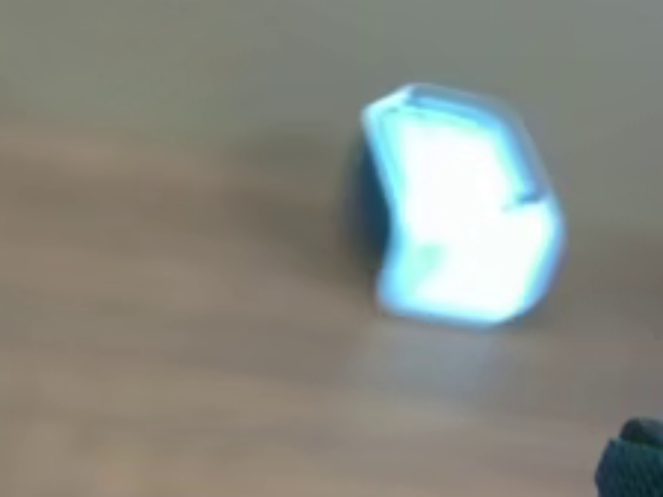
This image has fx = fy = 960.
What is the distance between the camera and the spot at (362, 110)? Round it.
69cm
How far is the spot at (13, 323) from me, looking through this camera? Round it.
43cm
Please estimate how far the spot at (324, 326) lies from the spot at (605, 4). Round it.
33cm
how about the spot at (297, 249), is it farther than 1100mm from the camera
No
